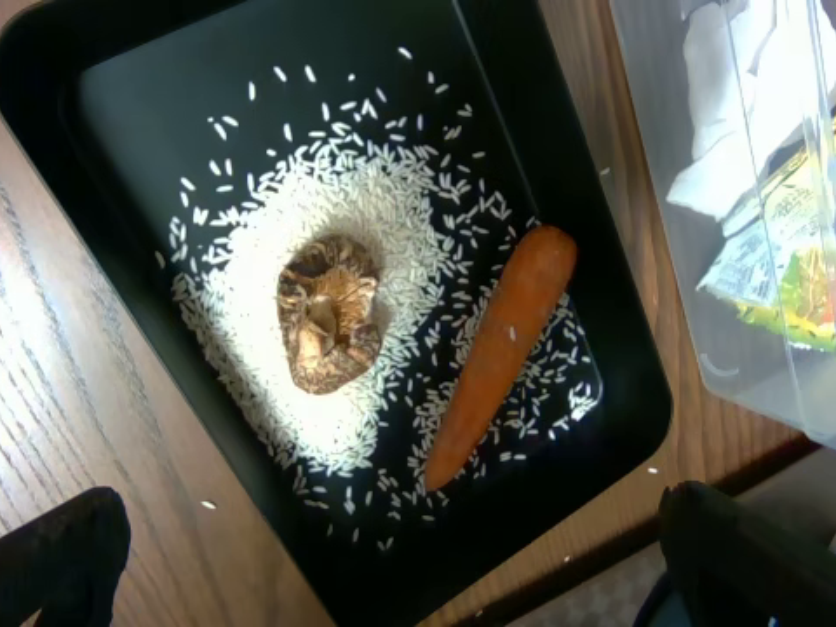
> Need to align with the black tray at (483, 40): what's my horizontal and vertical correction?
3.9 centimetres right and 7.1 centimetres up
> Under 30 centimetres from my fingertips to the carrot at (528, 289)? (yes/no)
yes
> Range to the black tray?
about 24.6 centimetres
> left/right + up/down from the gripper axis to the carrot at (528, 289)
6.0 centimetres right and 2.9 centimetres down
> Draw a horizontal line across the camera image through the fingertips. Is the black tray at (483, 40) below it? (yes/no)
no
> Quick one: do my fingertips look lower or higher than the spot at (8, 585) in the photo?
higher
